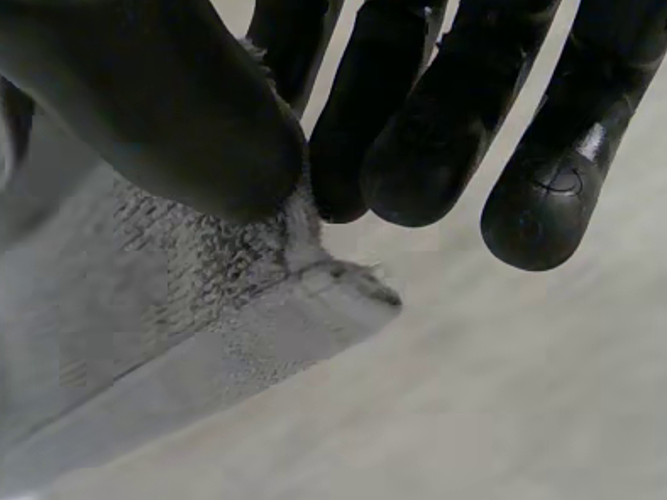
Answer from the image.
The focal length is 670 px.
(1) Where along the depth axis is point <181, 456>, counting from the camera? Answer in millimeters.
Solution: Roughly 584 mm
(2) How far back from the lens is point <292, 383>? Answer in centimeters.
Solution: Roughly 58.7 cm
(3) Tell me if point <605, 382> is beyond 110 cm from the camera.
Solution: No
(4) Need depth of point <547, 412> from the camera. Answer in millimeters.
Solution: Roughly 546 mm
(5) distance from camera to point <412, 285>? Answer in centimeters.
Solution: Roughly 59.5 cm
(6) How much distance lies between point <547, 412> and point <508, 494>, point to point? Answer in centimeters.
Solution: Roughly 7.3 cm
